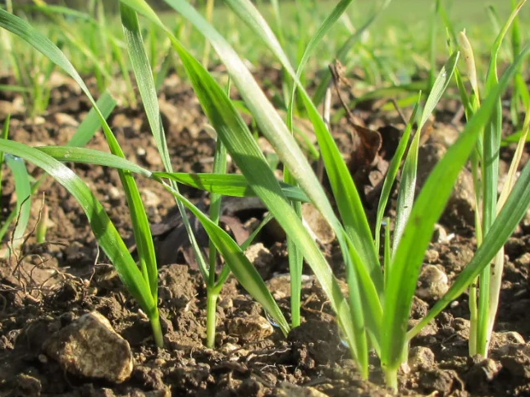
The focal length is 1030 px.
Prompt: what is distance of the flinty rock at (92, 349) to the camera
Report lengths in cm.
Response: That's 32.7 cm.

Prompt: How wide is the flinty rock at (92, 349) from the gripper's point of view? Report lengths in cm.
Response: Something like 2.8 cm.

